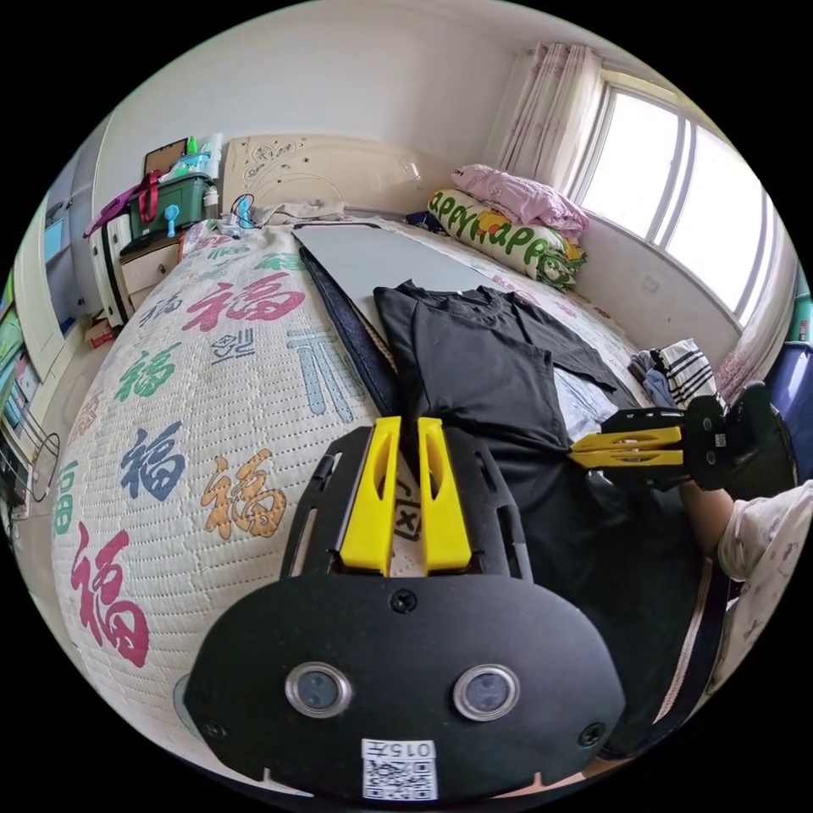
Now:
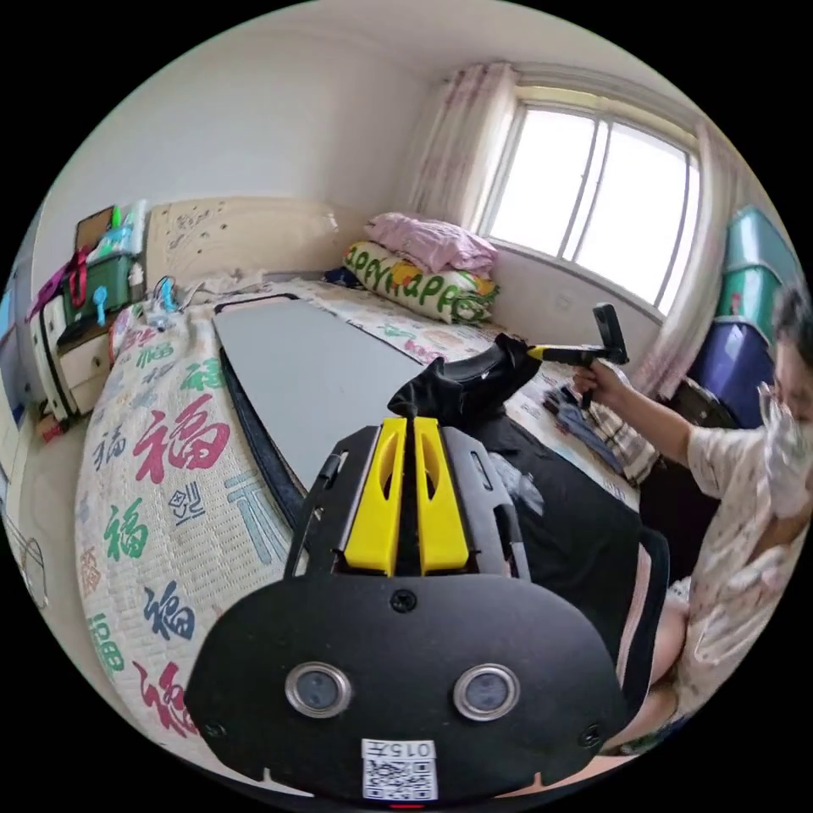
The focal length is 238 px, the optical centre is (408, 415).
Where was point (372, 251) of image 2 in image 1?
[458, 198]
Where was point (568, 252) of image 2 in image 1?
[657, 237]
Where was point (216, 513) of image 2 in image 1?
[268, 355]
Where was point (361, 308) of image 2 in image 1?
[444, 246]
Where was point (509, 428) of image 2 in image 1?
[603, 366]
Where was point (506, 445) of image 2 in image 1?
[600, 379]
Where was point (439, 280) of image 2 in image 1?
[529, 232]
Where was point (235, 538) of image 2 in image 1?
[284, 381]
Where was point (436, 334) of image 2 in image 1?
[522, 282]
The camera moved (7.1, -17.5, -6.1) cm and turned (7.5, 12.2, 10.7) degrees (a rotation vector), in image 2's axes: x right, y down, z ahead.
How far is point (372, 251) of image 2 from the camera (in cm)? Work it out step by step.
Match in image 1: (458, 198)
Lens distortion: too large to triangulate
Depth ≈ 167.6 cm
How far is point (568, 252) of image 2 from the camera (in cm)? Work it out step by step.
Match in image 1: (657, 237)
Lens distortion: too large to triangulate
Depth ≈ 143.6 cm
